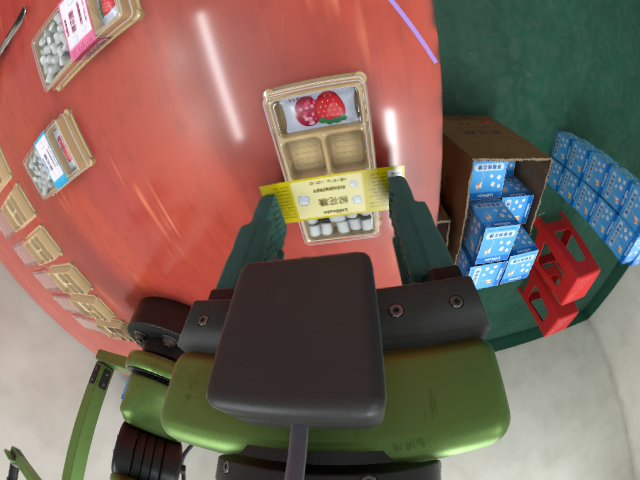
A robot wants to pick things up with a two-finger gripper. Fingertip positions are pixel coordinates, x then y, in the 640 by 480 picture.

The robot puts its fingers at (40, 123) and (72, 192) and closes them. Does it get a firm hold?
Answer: Yes

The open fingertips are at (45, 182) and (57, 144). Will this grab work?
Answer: No

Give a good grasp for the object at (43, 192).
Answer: [[41, 126], [73, 188]]

